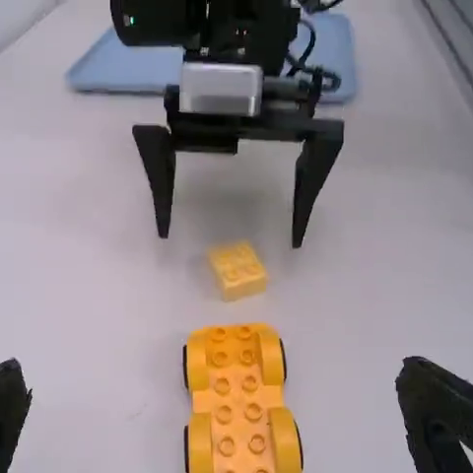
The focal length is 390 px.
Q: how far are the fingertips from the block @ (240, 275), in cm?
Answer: Roughly 18.8 centimeters.
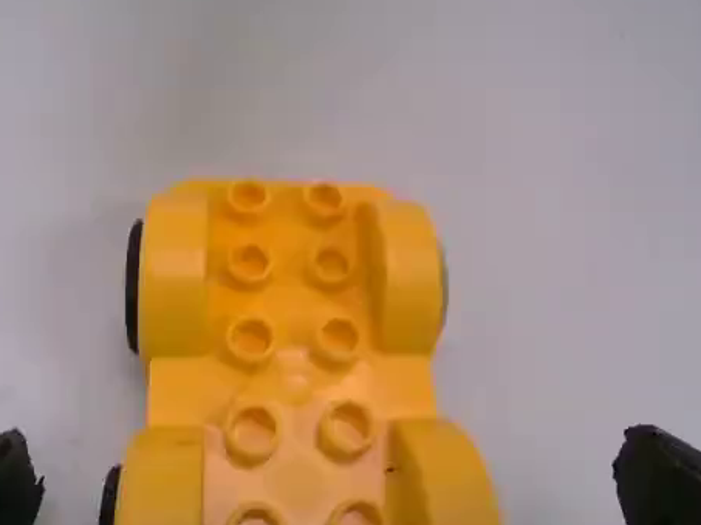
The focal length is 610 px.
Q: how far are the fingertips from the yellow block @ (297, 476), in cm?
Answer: Roughly 0.7 centimeters.
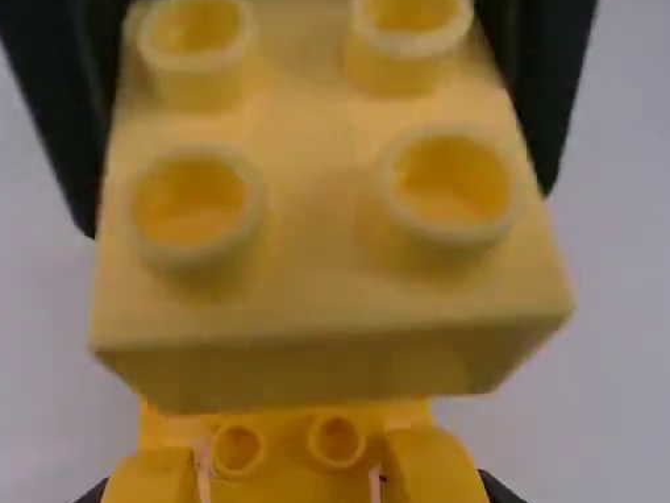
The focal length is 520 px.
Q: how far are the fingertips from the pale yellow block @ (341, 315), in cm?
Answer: Roughly 6.8 centimeters.
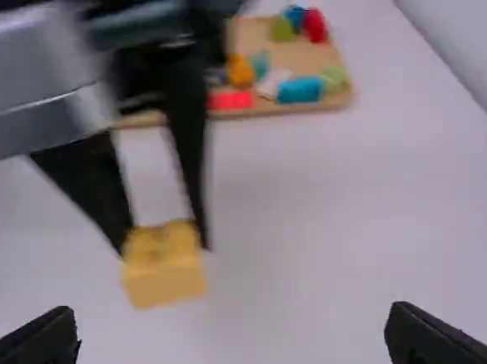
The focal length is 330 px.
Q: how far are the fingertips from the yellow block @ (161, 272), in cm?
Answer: Roughly 4.8 centimeters.
